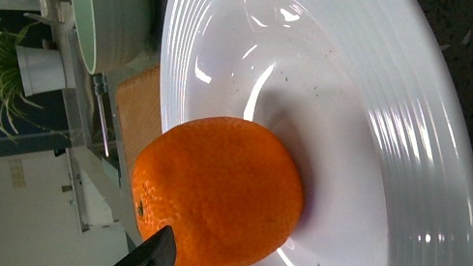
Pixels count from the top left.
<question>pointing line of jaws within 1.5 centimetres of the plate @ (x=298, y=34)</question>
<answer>no</answer>
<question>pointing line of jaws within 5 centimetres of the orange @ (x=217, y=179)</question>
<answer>yes</answer>
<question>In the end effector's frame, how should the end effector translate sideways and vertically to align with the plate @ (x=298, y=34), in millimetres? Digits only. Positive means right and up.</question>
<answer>[-6, 33]</answer>
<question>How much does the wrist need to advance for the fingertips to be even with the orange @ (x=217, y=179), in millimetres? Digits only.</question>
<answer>46</answer>
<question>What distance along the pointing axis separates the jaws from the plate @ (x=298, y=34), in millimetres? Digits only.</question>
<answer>79</answer>
